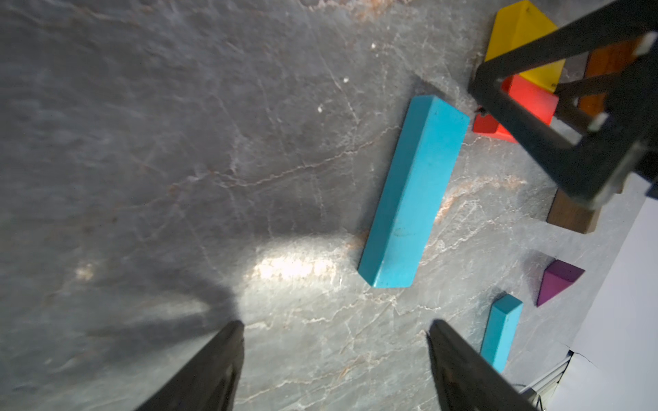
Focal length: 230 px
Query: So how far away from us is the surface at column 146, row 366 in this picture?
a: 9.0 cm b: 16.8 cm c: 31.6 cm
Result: a
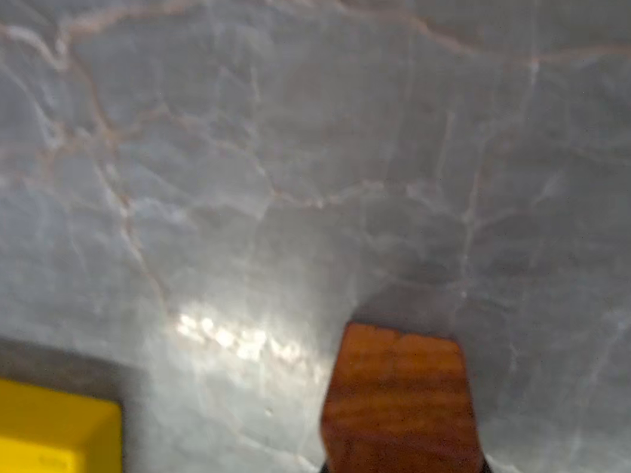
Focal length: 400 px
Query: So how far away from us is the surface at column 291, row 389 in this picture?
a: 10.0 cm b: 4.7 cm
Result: a
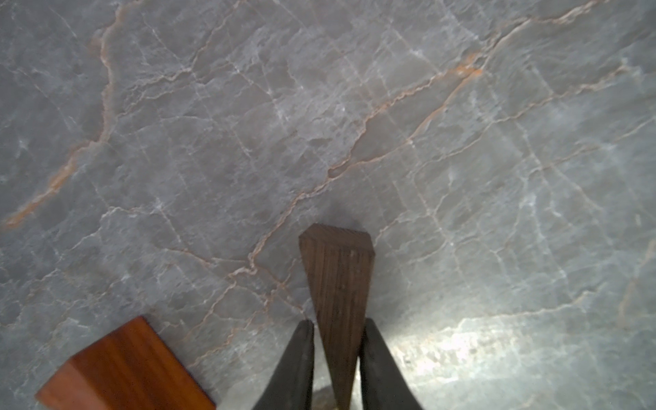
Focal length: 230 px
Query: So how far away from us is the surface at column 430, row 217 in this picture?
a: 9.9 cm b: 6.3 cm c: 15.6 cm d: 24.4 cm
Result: a
